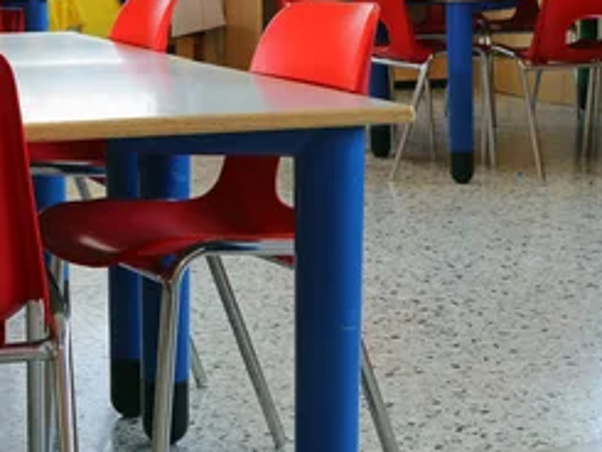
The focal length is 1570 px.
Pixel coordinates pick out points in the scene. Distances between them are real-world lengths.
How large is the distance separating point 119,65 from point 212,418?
68cm

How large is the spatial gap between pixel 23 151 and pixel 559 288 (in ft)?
7.57

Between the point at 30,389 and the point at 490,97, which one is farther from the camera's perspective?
the point at 490,97

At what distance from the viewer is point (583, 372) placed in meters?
3.01

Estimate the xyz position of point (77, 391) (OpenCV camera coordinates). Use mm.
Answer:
(-410, 303, 2909)

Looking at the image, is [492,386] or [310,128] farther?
[492,386]

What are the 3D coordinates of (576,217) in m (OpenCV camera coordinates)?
(0.81, -0.03, 4.61)

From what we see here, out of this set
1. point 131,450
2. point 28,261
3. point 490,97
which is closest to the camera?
point 28,261

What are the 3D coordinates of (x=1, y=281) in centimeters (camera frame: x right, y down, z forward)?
(-32, 6, 167)

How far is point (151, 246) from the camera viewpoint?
2142 mm

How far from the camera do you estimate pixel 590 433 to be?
2661 mm

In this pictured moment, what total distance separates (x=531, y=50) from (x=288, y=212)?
317cm

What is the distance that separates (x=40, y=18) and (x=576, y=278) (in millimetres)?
1931

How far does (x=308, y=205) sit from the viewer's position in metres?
1.89

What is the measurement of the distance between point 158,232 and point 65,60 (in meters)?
0.44

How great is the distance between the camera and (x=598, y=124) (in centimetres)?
670

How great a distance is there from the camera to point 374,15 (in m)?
2.23

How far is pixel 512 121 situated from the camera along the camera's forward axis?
22.4 ft

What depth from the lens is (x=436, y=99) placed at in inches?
303

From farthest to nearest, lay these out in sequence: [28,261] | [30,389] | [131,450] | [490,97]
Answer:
[490,97]
[131,450]
[30,389]
[28,261]

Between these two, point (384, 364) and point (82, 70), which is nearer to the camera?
point (82, 70)

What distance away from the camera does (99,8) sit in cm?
737

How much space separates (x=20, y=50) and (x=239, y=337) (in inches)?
26.2
